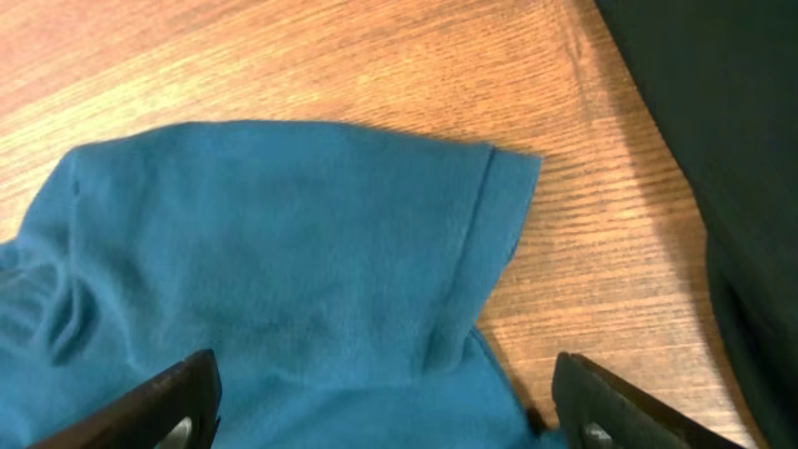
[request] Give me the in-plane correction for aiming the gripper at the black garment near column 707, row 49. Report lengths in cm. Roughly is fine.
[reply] 11 centimetres right, 7 centimetres up
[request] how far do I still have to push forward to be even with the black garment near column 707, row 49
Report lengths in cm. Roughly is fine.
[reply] around 8 centimetres
